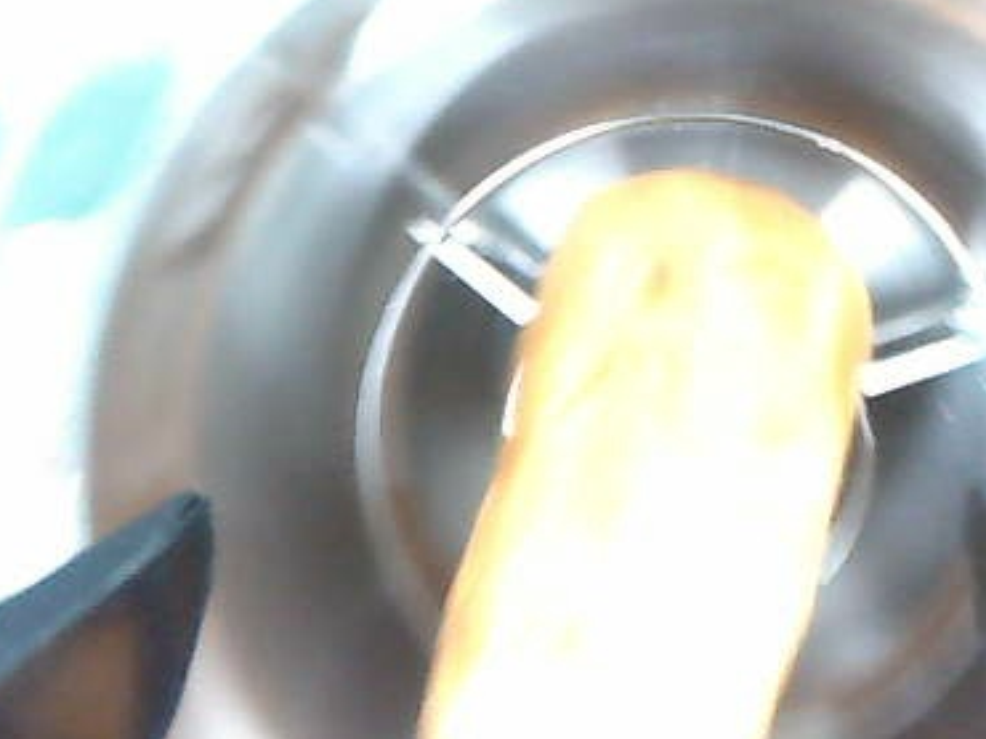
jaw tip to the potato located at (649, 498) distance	2.8 cm
